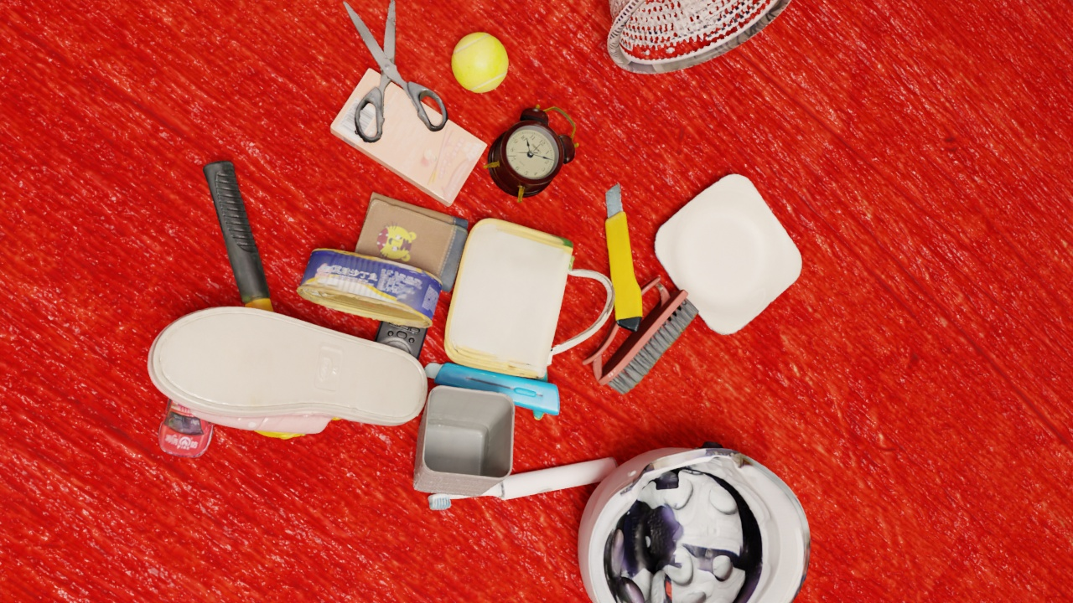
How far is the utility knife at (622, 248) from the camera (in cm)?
90.9
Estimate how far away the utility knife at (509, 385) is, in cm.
86.6
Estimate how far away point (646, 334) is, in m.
0.876
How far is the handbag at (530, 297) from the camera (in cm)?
86.3
